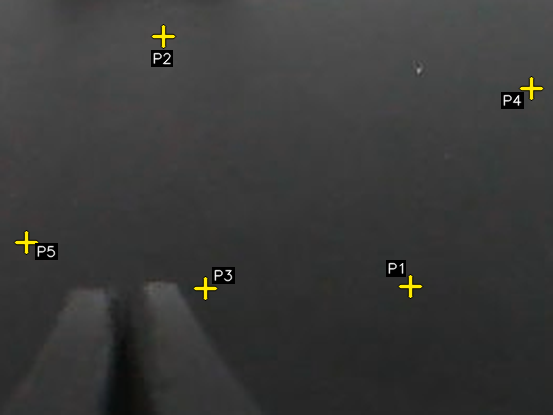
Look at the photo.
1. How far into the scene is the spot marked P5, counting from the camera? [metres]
0.435 m.
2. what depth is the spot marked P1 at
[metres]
0.420 m.
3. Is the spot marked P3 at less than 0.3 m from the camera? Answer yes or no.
No.
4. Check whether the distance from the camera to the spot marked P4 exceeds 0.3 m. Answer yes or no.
Yes.
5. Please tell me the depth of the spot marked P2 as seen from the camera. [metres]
0.636 m.
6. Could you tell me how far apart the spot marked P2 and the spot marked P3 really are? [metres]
0.266 m.
